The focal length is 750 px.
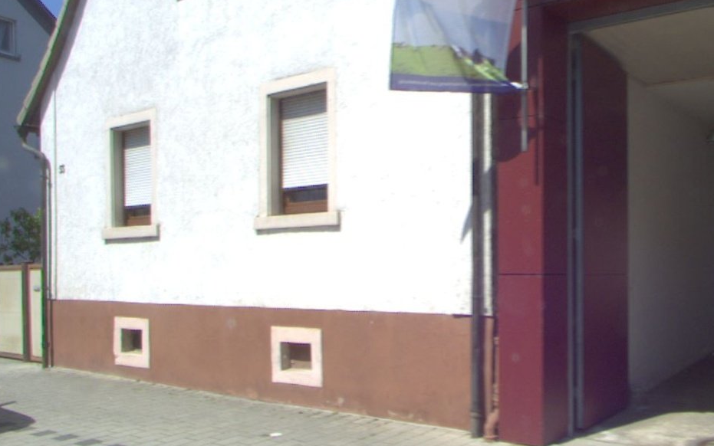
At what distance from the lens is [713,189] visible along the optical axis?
1091 centimetres

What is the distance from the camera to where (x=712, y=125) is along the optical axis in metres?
10.6

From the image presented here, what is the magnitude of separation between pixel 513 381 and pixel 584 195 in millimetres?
1710

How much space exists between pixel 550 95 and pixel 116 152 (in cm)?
664

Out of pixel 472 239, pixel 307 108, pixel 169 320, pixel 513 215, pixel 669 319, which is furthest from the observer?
pixel 169 320

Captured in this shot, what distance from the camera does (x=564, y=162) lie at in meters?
6.29

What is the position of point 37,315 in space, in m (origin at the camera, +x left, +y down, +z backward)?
(4.85, 1.40, -12.37)

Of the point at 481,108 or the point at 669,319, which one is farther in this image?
the point at 669,319

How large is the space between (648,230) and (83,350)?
7856 mm

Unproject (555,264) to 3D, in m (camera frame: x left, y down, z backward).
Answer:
(-1.66, 0.33, -6.10)

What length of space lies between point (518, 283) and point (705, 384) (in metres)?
4.08

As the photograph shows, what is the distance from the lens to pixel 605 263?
6851 mm

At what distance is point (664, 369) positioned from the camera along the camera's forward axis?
8793 millimetres

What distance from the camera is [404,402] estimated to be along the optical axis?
7014 mm

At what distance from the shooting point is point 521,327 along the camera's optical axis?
6.06 m

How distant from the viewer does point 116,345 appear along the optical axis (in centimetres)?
1049

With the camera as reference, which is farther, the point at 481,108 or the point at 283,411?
the point at 283,411

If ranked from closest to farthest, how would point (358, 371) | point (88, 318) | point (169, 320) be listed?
point (358, 371), point (169, 320), point (88, 318)

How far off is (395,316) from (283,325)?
1598 millimetres

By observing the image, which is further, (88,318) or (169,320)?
(88,318)

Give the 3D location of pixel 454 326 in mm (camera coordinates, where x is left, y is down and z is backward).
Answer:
(-882, 895, -6662)

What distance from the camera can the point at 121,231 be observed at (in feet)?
34.2

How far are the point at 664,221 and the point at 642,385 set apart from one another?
2.25 m
